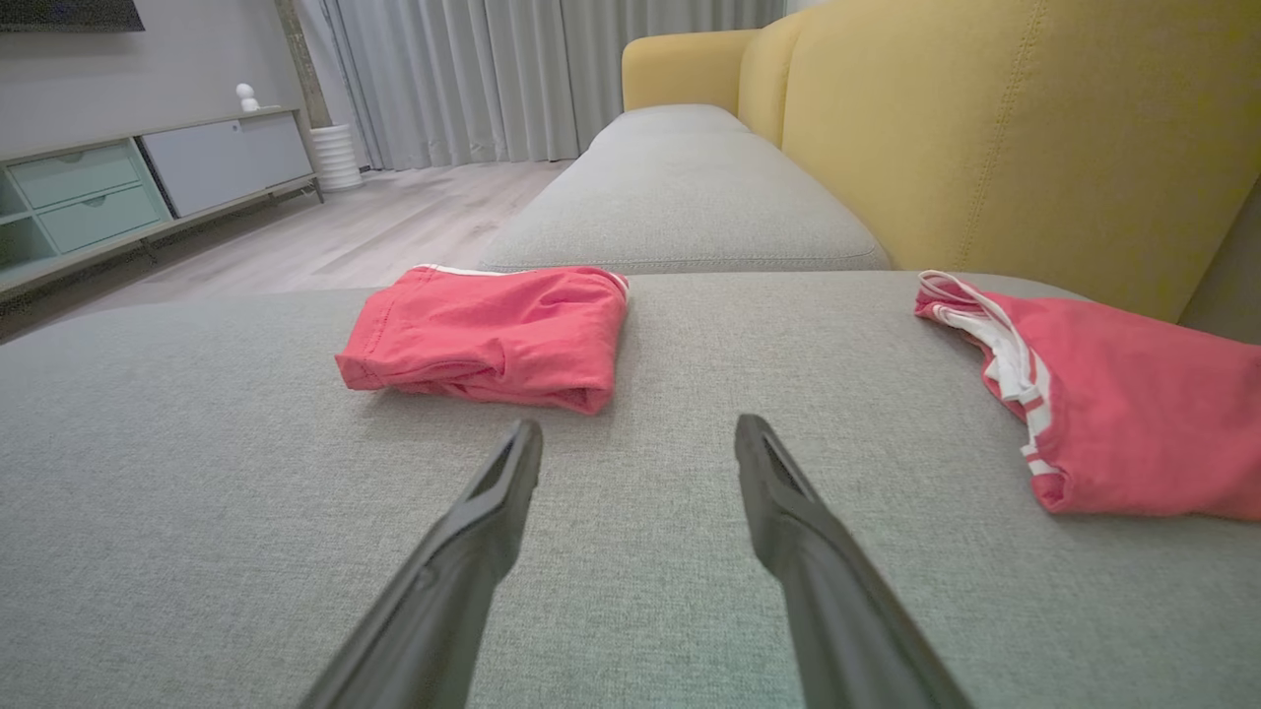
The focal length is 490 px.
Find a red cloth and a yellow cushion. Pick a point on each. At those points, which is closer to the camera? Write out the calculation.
Red cloth: pixel (500, 360), depth ≈ 23.3 cm
Yellow cushion: pixel (1027, 131), depth ≈ 46.1 cm
Depths: 23.3 < 46.1
Answer: red cloth
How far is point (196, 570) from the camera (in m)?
0.195
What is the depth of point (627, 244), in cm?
62.9
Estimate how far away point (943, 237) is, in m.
0.561
